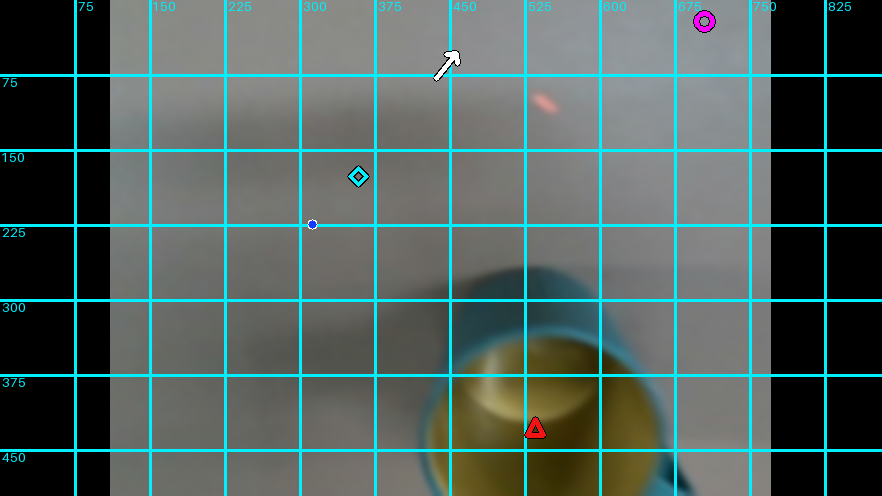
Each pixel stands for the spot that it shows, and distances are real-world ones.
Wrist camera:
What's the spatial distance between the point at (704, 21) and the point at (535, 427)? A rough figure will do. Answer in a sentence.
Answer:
The actual distance between the point at (704, 21) and the point at (535, 427) is close to 19 centimetres.
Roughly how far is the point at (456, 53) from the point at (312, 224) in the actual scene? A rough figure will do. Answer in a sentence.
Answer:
The point at (312, 224) lies at a distance from the point at (456, 53) of about 10 centimetres.
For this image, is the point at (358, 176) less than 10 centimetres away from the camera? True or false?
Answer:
false
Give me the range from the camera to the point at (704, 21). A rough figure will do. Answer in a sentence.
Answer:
From where the picture was taken, the point at (704, 21) is about 29 centimetres away.
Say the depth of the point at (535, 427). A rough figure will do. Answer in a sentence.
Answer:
Measured from the camera, the point at (535, 427) is 33 centimetres away.
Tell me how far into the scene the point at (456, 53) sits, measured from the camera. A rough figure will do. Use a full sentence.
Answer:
The camera's distance to the point at (456, 53) comes out to 30 centimetres.
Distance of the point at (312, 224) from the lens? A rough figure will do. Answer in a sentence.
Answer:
Seen from the camera, the point at (312, 224) lies at a depth of 32 centimetres.
